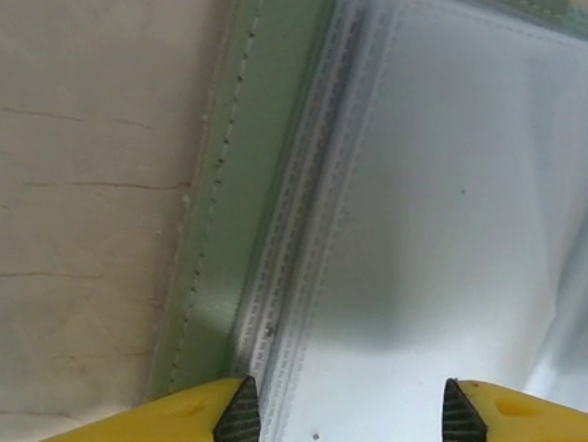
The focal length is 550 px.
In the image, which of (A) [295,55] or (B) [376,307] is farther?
(B) [376,307]

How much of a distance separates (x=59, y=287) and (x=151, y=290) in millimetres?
13

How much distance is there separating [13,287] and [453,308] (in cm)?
7.7

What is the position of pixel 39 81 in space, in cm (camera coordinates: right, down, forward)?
(-3.2, -1.7, 7.1)

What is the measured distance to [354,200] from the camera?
9.0 centimetres

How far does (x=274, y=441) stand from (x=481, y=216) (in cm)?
5.9

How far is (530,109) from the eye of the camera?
0.10 metres

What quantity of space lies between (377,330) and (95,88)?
0.211 feet

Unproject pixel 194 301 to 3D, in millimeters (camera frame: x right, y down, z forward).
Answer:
(-16, 13, 92)

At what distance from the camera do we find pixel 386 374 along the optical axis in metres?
0.11

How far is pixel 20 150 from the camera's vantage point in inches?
2.90

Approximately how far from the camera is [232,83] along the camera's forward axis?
7.9 cm

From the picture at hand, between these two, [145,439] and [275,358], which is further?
[275,358]

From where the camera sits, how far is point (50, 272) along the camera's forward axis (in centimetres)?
8.3

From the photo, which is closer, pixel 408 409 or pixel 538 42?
pixel 538 42

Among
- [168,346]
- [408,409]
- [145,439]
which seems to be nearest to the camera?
[145,439]

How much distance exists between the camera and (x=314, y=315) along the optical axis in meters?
0.10

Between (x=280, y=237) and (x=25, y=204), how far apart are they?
3.7 cm

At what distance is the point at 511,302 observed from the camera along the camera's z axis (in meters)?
0.12

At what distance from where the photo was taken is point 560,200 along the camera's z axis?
109 millimetres

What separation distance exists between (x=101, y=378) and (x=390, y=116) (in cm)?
6.4

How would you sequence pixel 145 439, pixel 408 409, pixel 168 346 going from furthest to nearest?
1. pixel 408 409
2. pixel 168 346
3. pixel 145 439

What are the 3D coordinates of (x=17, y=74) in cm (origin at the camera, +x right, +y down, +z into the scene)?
(-3.4, -1.8, 6.9)
